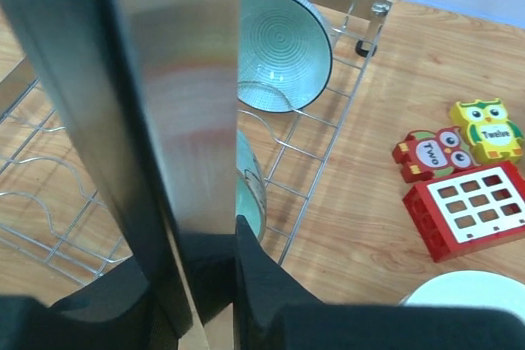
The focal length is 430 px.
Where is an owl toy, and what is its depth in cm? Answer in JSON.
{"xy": [492, 135], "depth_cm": 41.2}
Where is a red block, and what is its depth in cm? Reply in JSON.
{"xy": [474, 209], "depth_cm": 35.7}
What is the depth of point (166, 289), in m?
0.085
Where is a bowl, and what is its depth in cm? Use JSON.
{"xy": [283, 32], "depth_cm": 36.3}
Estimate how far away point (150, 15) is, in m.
0.045
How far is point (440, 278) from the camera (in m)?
0.268
